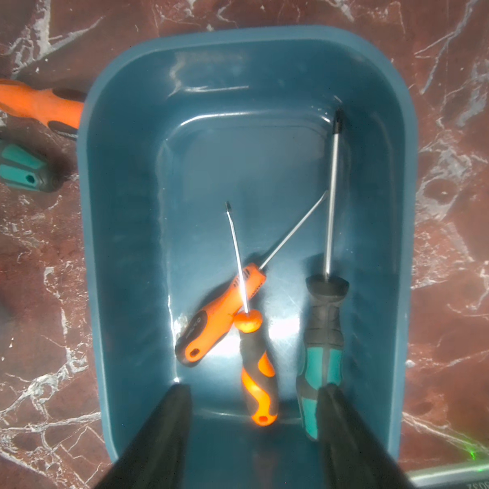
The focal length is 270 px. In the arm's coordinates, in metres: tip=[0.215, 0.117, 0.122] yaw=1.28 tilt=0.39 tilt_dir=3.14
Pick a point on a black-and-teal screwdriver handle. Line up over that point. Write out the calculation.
Black-and-teal screwdriver handle: pixel (322, 340)
Going straight down, the gripper lands at: (271, 300)
Offset right in the picture ≈ 0.034 m
Offset up in the picture ≈ -0.017 m
Picture right, in the arm's axes = (cos(yaw), sin(yaw)) = (cos(1.28), sin(1.28)) = (0.287, 0.958)
Picture up, in the arm's axes = (-sin(yaw), cos(yaw)) = (-0.958, 0.287)
Move = offset right × picture right + offset up × picture up = 0.034 × (0.287, 0.958) + (-0.017) × (-0.958, 0.287) = (0.026, 0.028) m
Goal = tip + move = (0.215, 0.117) + (0.026, 0.028) = (0.241, 0.145) m
Distance to move = √(0.026² + 0.028²) = 0.038 m
Lined up before the move (within 0.02 m)? 0.038 ≥ 0.02, so no
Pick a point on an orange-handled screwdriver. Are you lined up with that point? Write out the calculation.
Orange-handled screwdriver: pixel (260, 382)
Going straight down, the gripper lands at: (271, 300)
Offset right in the picture ≈ -0.007 m
Offset up in the picture ≈ -0.050 m
Picture right, in the arm's axes = (cos(yaw), sin(yaw)) = (cos(1.28), sin(1.28)) = (0.287, 0.958)
Picture up, in the arm's axes = (-sin(yaw), cos(yaw)) = (-0.958, 0.287)
Move = offset right × picture right + offset up × picture up = -0.007 × (0.287, 0.958) + (-0.050) × (-0.958, 0.287) = (0.046, -0.021) m
Goal = tip + move = (0.215, 0.117) + (0.046, -0.021) = (0.261, 0.096) m
Distance to move = √(0.046² + (-0.021)²) = 0.051 m
Lined up (within 0.02 m)? 0.051 ≥ 0.02, so no
